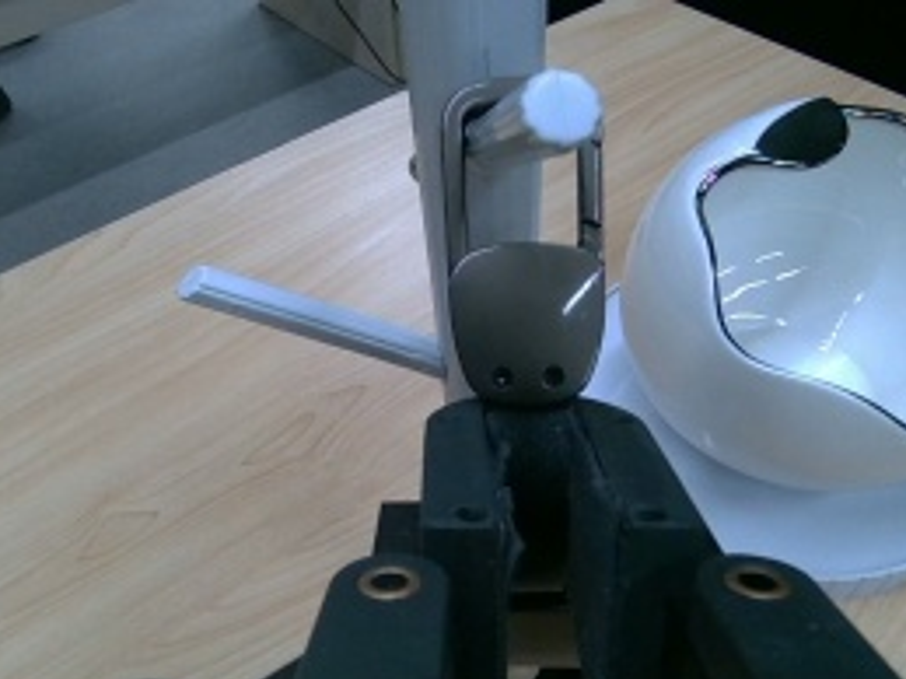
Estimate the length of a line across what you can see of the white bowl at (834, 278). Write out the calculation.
Actual span ≈ 12.3 cm
Edge pixels: (832, 103), (832, 488)
Span in pixels = 488 − 103 = 385 px
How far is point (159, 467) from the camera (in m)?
0.308
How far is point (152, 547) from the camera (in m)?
0.286
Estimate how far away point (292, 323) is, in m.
0.137
